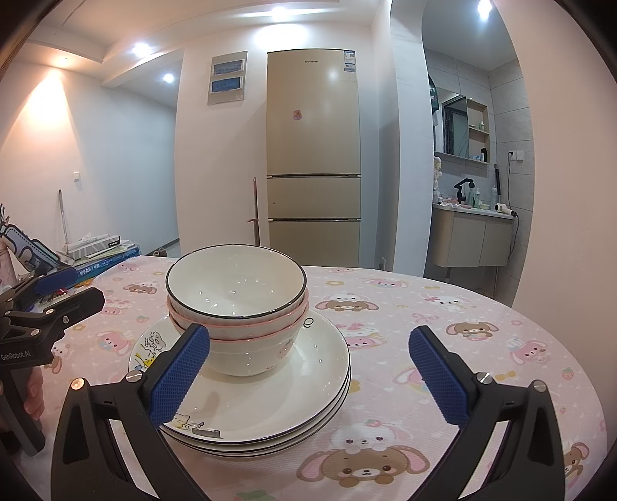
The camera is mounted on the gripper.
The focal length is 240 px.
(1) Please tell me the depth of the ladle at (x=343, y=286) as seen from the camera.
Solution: Not in frame
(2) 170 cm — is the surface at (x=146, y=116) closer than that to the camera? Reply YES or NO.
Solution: NO
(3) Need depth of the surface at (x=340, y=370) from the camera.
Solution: 18.4 cm
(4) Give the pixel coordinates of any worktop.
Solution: (x=482, y=347)
